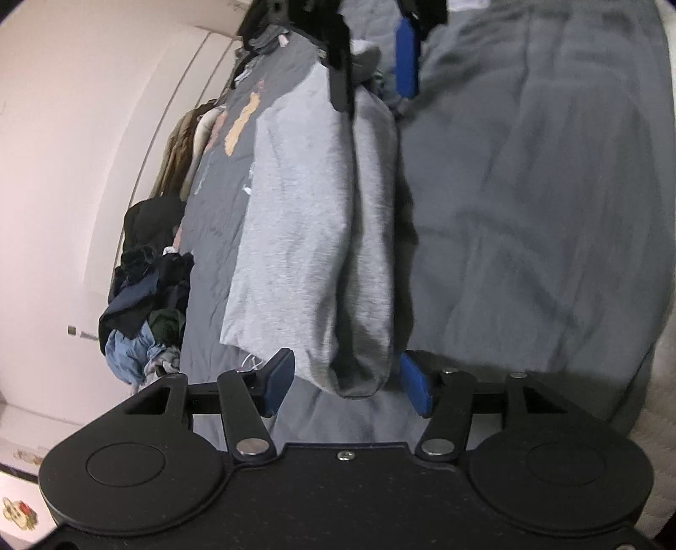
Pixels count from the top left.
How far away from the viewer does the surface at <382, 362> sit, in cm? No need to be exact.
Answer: That's 17 cm.
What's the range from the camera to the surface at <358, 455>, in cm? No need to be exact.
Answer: About 6 cm.
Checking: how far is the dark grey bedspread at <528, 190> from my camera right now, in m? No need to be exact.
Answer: Around 0.13 m.
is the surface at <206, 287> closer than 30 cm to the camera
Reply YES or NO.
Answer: NO
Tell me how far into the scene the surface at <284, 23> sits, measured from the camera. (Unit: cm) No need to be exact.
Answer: I'd say 12 cm.
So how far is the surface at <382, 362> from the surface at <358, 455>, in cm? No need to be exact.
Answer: That's roughly 11 cm.
